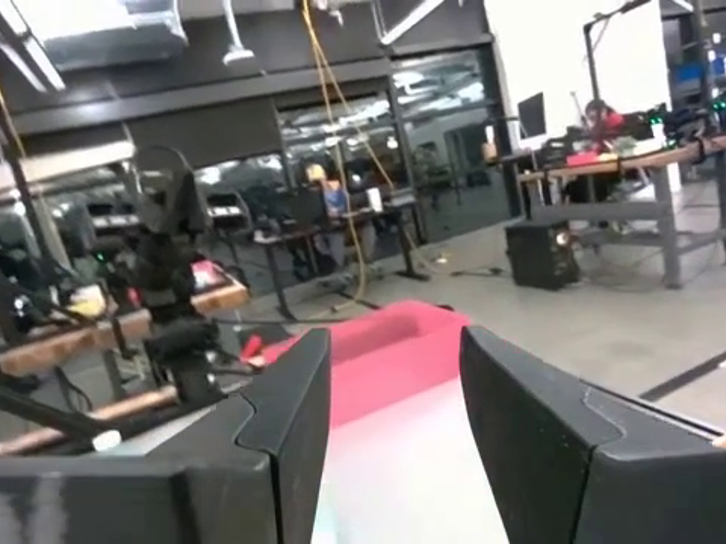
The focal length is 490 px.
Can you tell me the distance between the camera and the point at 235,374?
2.301ft

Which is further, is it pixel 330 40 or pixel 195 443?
pixel 330 40

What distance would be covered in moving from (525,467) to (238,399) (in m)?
0.05

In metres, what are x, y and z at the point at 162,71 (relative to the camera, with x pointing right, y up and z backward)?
(-1.329, 1.329, -3.259)

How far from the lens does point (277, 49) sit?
3608mm

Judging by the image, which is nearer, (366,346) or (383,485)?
(383,485)

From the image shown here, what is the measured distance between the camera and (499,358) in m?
0.09

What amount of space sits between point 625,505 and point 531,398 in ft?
0.08

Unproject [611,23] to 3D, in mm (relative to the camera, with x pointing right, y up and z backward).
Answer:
(1450, 1449, -2849)

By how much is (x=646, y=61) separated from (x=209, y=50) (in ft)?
9.18

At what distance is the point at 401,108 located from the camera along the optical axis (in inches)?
157.25

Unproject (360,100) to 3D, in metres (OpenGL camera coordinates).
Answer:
(-0.017, 1.343, -3.862)

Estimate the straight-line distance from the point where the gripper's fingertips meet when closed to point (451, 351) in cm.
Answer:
49.3

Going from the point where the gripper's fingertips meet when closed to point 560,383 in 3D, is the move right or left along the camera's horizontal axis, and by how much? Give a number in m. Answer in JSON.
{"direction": "right", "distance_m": 0.021}

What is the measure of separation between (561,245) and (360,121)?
1.89 meters

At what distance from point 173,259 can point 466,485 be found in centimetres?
43.3

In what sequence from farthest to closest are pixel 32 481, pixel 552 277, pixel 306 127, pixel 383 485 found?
pixel 306 127
pixel 552 277
pixel 383 485
pixel 32 481

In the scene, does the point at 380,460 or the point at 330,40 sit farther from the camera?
the point at 330,40

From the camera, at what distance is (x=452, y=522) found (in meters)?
0.35

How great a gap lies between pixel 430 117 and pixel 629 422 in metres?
4.25

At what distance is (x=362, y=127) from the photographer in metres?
3.87

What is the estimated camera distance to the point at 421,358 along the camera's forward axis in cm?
57.3

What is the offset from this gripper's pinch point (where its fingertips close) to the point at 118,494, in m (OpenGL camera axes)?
(-0.029, 0.002, 0.073)

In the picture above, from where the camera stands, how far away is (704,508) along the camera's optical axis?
4.3 cm

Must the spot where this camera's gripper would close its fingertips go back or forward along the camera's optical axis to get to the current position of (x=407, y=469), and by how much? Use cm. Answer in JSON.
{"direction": "forward", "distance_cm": 31.5}

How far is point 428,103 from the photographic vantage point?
4073mm

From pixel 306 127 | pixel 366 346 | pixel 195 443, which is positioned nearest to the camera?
pixel 195 443
